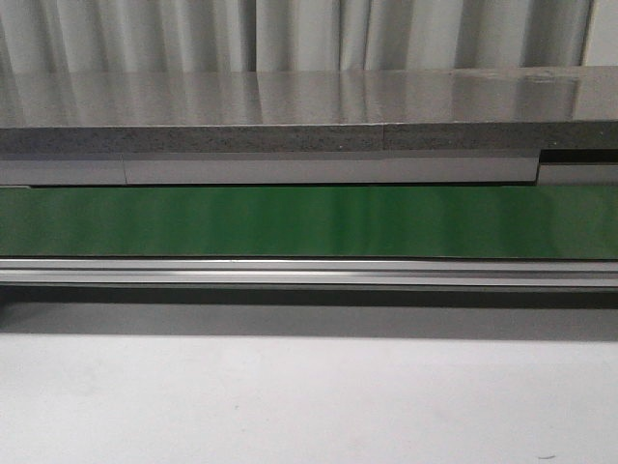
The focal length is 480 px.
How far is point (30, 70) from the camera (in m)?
1.277
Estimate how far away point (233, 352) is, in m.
0.363
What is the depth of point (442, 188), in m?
0.472
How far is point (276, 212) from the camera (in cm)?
43.5
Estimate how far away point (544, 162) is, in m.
0.677
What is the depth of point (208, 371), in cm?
34.3
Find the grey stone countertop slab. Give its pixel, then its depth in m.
(575, 107), 1.207 m
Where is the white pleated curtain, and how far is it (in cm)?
(37, 36), 126.8 cm
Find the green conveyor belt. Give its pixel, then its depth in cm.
(559, 222), 39.8 cm
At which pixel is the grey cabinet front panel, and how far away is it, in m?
(580, 167), 0.671 m
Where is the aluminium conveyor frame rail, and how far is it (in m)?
(13, 271), 0.374 m
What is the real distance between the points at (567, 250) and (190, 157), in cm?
50.8
